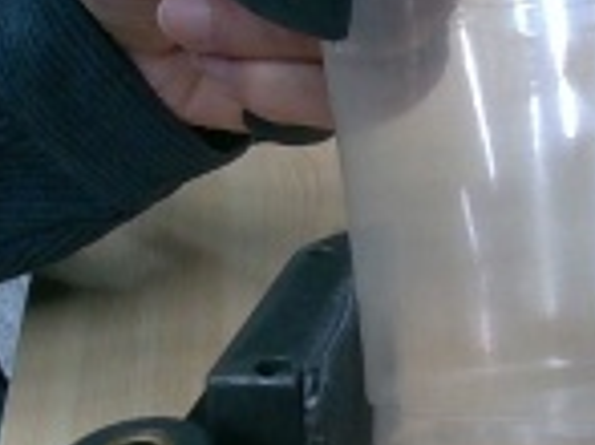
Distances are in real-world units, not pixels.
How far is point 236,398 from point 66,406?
0.922ft

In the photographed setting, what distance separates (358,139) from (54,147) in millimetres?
203

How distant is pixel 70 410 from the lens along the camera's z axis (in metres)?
0.34

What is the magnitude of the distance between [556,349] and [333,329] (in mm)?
21

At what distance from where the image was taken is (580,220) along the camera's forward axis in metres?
0.07

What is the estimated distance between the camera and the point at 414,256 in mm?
81

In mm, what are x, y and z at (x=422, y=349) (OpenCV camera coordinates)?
(12, 12, 80)

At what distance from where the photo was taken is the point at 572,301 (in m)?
0.07

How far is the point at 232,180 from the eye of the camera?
0.40m

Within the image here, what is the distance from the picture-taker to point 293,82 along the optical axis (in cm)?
21.0

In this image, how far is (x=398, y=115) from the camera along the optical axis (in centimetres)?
8.2

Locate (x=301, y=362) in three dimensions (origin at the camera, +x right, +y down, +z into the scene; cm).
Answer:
(0.1, 1.2, 7.6)

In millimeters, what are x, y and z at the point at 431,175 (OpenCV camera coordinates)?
(12, -4, 79)

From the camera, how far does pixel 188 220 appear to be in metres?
0.39

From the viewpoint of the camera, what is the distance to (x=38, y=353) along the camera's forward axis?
36.3cm
